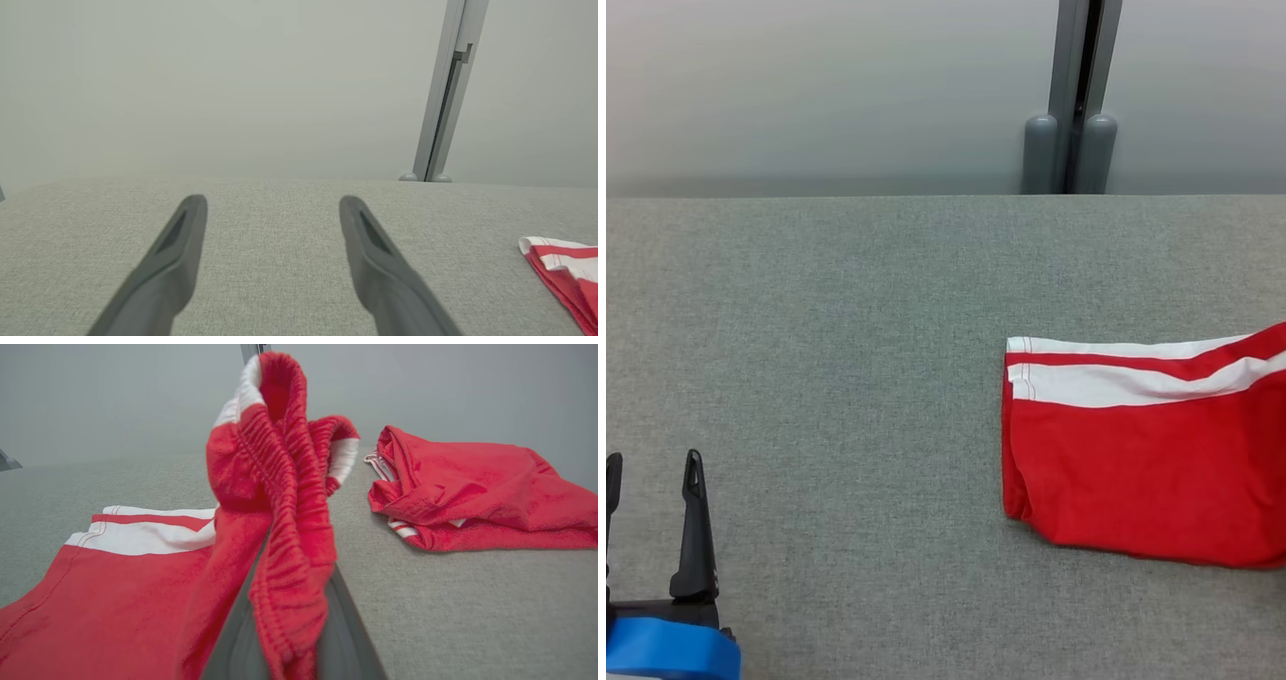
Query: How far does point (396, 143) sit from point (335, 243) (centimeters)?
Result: 46.4
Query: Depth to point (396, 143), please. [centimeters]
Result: 72.9
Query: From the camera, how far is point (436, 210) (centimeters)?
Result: 37.4
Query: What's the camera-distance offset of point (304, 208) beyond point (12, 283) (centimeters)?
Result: 11.2
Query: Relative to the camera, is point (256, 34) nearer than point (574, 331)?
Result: No
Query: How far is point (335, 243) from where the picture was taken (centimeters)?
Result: 31.2
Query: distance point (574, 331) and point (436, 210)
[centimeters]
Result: 16.2
